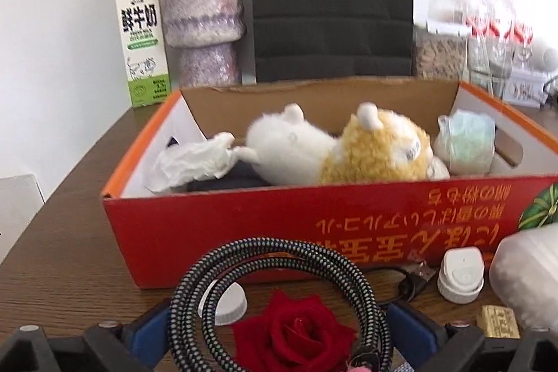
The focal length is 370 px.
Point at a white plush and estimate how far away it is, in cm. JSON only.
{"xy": [289, 147], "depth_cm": 24.5}
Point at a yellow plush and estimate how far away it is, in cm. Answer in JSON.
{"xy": [380, 145], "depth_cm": 19.0}
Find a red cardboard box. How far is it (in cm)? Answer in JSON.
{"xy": [538, 181], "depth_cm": 19.5}
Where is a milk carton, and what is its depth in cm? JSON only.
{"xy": [139, 25], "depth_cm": 51.5}
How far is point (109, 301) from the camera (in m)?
0.223
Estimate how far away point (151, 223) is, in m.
0.194
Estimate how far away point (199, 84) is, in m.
0.568
